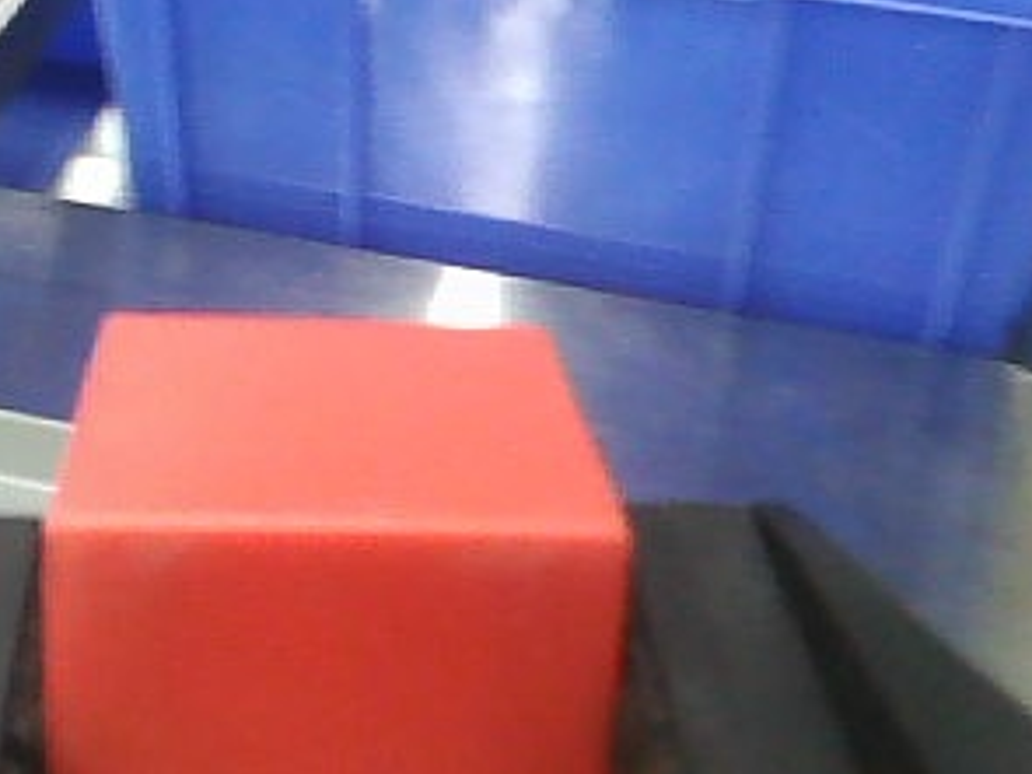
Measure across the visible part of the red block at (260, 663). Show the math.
Actual span ≈ 3.4 cm
Edge pixels: (43, 658), (620, 672)
Span in pixels = √((620 − 43)² + (672 − 658)²) = 577 px
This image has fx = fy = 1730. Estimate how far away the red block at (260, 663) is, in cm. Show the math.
Distance = focal length × actual span ÷ span in pixels = 1730 × 3.4 ÷ 577 = 10.2 cm
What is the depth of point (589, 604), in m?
0.102
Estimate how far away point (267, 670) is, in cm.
10.2
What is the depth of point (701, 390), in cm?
52.6
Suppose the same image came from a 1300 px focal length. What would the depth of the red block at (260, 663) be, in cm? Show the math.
Distance = focal length × actual span ÷ span in pixels = 1300 × 3.4 ÷ 577 = 7.7 cm
